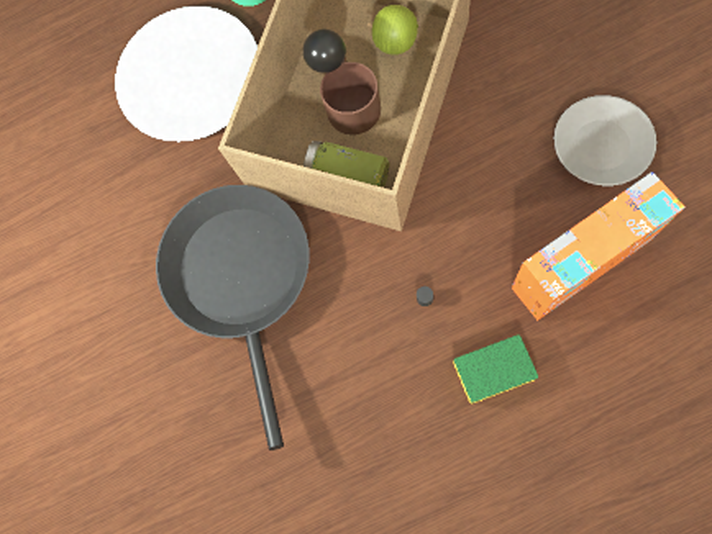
the jar @ (346, 162) camera range: 112 centimeters.
lens-to-plate @ (184, 72) distance: 125 centimeters.
proximity winner the surface at (560, 149) vs the surface at (650, 185): The surface at (650, 185).
point-to-point distance the surface at (509, 115)–the surface at (465, 10): 18 centimeters.
the surface at (465, 10) depth estimate: 114 centimeters.
the surface at (602, 123) depth value: 115 centimeters.
the surface at (268, 59) distance from viewpoint: 110 centimeters.
